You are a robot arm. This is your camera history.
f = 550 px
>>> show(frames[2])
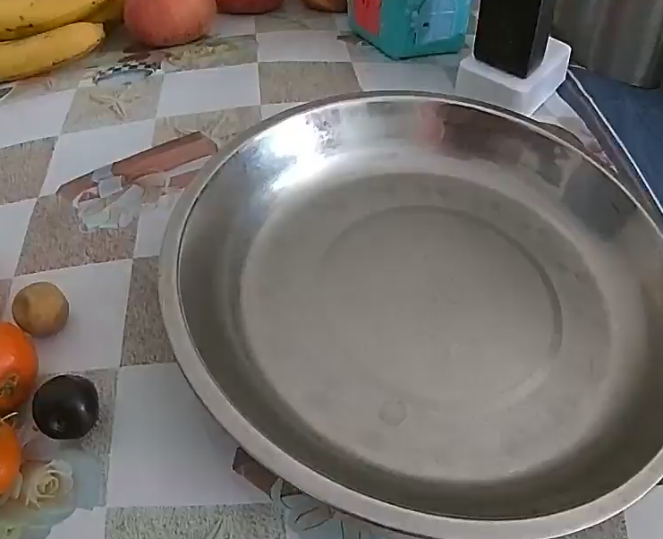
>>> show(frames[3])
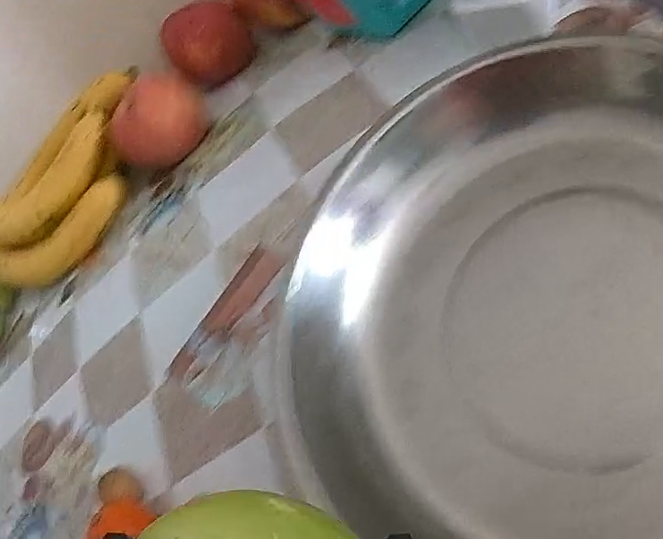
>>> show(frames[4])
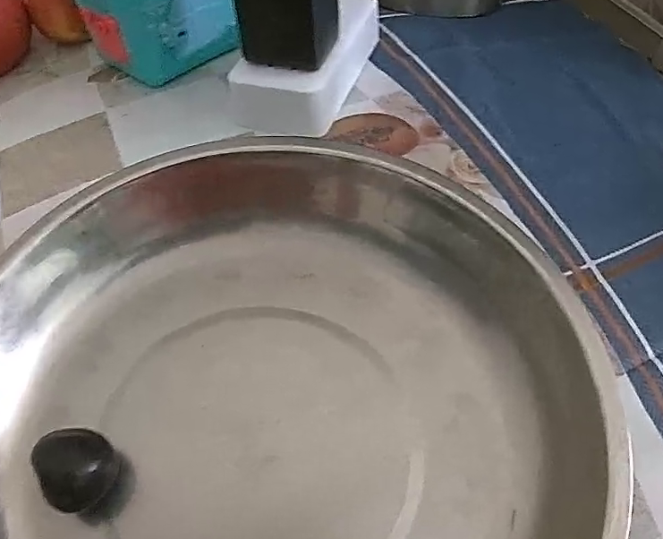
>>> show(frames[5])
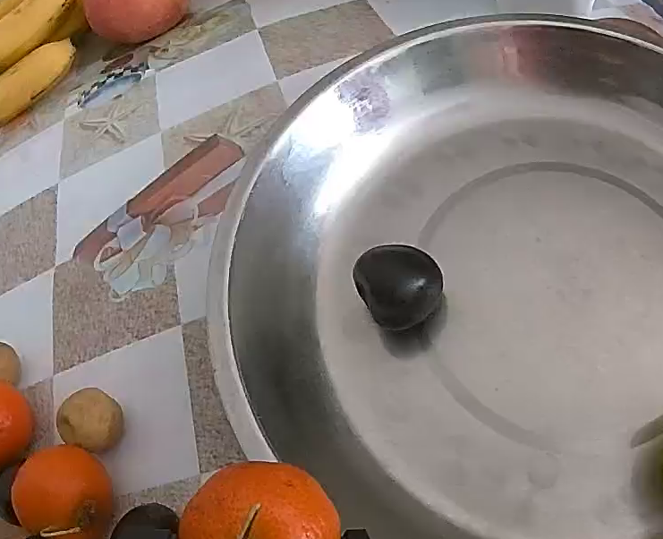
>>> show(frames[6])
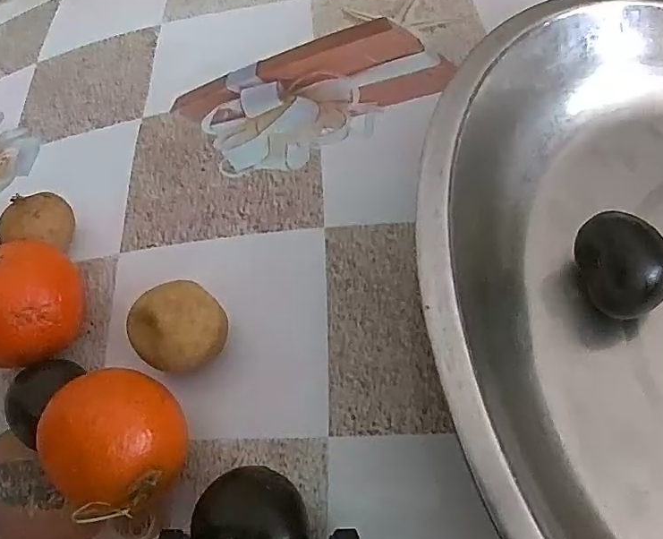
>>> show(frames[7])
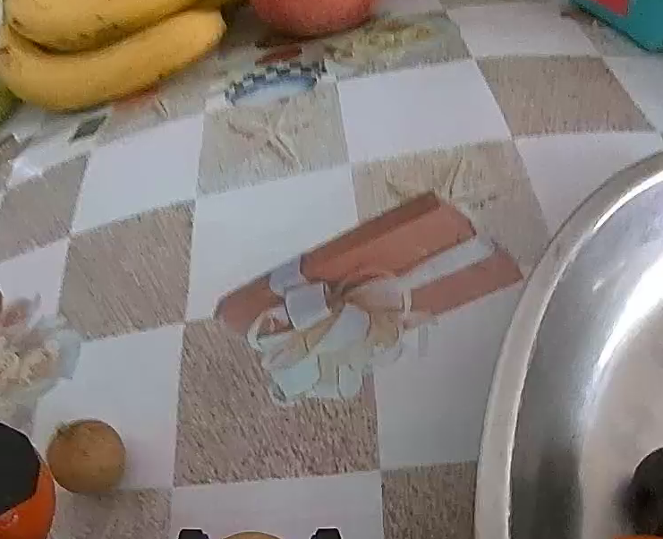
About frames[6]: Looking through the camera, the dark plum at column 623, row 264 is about 0.126 metres away.
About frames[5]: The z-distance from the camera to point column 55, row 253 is 0.255 metres.
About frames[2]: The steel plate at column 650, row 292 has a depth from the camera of 0.232 metres.
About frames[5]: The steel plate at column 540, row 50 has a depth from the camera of 0.214 metres.
